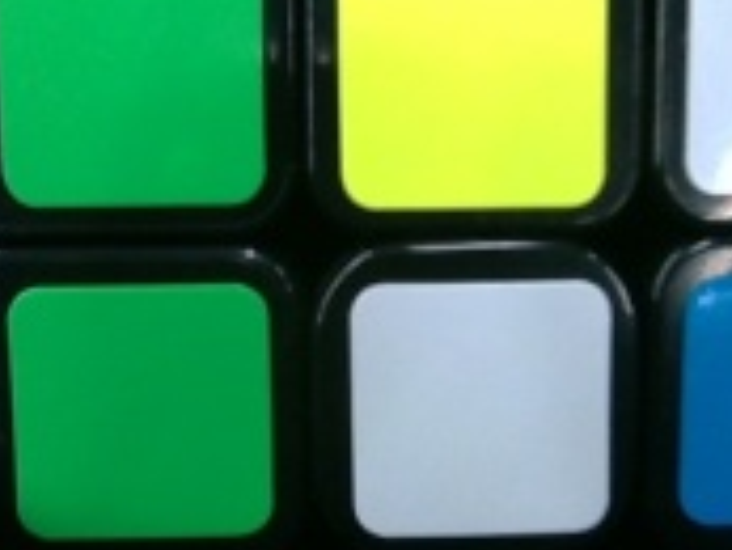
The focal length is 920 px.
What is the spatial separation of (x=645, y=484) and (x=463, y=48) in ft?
0.115

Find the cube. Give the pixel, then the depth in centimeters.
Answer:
(476,387), 6.9 centimeters

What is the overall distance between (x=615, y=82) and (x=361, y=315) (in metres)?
0.024

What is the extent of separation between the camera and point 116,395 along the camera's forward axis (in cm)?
6.8

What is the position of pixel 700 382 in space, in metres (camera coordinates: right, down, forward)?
(0.024, 0.008, 0.068)

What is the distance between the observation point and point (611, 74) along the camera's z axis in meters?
0.065

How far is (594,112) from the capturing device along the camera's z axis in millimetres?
65

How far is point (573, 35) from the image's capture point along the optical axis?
64 mm

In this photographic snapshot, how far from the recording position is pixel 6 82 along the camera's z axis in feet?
0.211

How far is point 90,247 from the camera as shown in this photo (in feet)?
0.218

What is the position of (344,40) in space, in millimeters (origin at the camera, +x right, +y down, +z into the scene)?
(-2, -16, 64)

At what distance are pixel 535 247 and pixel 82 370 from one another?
34 millimetres

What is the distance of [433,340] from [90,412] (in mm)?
26

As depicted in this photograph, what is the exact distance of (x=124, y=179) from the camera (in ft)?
0.216

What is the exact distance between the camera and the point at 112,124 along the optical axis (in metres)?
0.065
